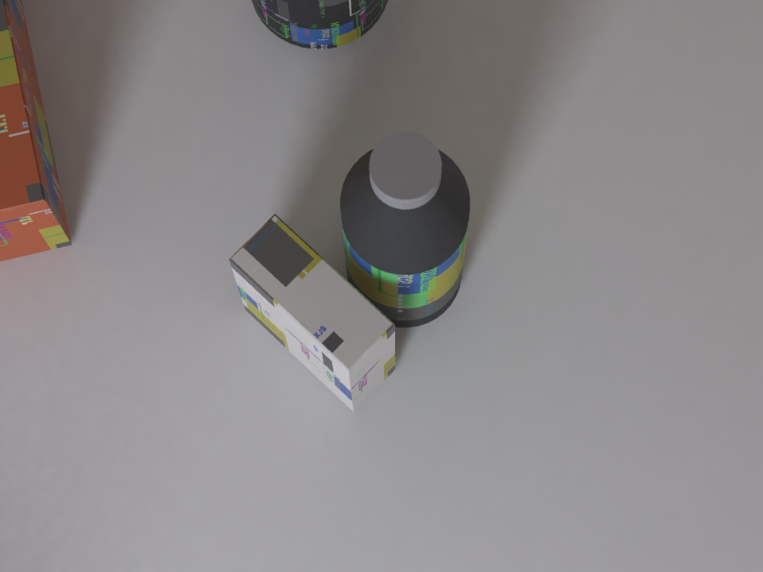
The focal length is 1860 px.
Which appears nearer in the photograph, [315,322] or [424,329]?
[315,322]

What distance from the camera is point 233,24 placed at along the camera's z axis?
96.3 centimetres

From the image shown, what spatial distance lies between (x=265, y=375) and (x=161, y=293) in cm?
6.7

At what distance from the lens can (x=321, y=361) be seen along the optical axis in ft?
2.824

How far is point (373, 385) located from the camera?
899 mm

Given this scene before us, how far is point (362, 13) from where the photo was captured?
0.929 metres

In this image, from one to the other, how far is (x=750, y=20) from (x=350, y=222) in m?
0.277

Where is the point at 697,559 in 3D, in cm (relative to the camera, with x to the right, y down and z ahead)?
(15.1, 13.1, 88.9)

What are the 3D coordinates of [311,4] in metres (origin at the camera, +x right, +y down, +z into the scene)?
(-0.034, -0.136, 0.898)

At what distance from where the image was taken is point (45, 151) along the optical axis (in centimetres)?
91.3

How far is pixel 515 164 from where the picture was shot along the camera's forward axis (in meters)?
0.942

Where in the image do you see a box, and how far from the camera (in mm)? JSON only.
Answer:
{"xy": [315, 312], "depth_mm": 827}

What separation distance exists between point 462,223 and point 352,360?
0.077 metres

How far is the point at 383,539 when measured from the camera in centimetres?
89.3

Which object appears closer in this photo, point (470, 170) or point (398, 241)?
point (398, 241)

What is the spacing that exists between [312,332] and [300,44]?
19.1cm

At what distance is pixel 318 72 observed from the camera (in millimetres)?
956
